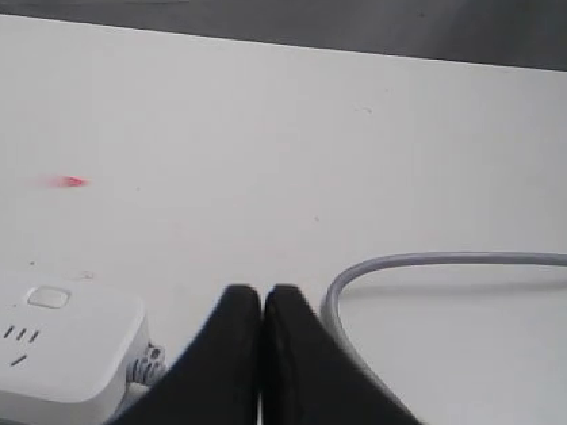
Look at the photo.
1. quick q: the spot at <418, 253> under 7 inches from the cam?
No
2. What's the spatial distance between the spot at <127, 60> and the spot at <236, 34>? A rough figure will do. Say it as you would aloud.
Twenty-seven inches
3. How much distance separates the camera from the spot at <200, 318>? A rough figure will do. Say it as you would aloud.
Fourteen inches
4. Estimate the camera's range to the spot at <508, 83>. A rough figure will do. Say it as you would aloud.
Twenty-five inches
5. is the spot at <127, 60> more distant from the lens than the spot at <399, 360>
Yes
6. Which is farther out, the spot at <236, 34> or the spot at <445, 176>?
The spot at <236, 34>
